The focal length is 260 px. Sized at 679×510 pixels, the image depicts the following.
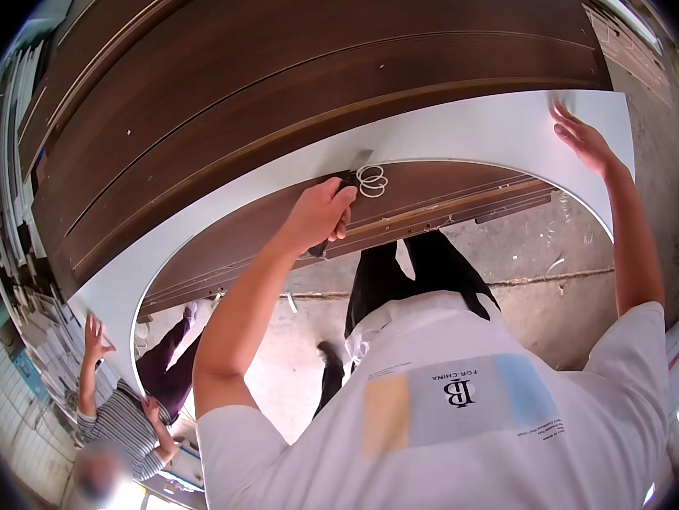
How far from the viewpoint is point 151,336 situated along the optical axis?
1785mm

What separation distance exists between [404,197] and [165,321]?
195.3 centimetres

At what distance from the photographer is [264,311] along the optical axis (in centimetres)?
36.7

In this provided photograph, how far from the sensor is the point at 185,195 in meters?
0.45

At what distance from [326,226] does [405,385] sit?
0.24 metres

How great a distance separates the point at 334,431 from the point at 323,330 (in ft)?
4.79

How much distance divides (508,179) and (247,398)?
2.023 ft

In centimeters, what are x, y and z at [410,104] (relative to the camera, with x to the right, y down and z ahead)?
(11.6, -24.7, 36.6)

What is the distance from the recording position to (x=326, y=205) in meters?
0.37

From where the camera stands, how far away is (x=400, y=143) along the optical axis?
39.2 cm

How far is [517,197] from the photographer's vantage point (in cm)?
49.4

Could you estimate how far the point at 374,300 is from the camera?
0.63 meters

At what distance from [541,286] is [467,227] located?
0.90 metres

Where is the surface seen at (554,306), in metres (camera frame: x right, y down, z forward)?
(1.759, 0.419, 1.568)

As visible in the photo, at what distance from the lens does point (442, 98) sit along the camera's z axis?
0.36 m

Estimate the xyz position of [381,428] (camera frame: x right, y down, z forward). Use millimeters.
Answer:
(38, 161, 202)

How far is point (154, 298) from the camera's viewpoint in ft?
1.88

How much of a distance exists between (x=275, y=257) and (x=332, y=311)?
123.9 centimetres
